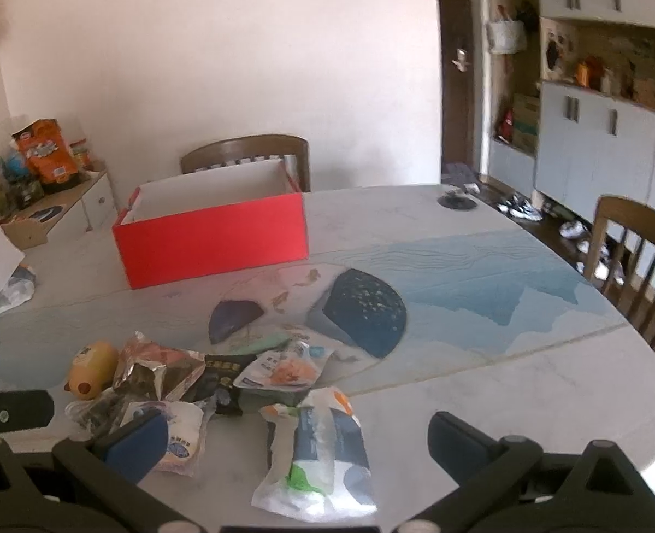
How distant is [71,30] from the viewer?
41.34 inches

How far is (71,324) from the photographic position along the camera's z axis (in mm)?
504

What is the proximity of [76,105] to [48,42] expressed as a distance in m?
0.290

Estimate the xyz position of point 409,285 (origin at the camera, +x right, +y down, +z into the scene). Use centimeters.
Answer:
(11.1, 2.4, 54.2)

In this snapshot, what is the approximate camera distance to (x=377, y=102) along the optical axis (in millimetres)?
1442

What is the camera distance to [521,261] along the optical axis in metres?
0.594

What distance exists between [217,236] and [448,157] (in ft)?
10.187

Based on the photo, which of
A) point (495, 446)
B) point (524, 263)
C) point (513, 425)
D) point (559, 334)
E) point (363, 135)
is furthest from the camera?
point (363, 135)

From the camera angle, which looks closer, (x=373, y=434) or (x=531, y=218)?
(x=373, y=434)

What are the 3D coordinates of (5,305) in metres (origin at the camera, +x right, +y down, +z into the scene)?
(-0.559, 0.049, 0.547)

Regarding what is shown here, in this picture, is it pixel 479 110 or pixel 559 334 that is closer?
pixel 559 334

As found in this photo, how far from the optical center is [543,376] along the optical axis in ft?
1.241

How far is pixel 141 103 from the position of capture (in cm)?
125.6

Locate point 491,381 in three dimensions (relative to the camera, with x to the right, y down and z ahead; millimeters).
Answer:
(169, 112, 379)

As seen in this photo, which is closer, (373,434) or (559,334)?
(373,434)

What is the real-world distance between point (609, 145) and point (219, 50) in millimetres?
2041

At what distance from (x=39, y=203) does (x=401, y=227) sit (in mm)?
1110

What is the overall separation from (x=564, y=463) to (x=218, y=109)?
4.817ft

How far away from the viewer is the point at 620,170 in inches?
70.81

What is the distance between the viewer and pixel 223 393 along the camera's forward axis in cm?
35.0

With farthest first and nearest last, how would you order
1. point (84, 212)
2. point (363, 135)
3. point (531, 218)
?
1. point (531, 218)
2. point (363, 135)
3. point (84, 212)

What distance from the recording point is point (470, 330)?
0.455m

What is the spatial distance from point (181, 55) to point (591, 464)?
1492mm
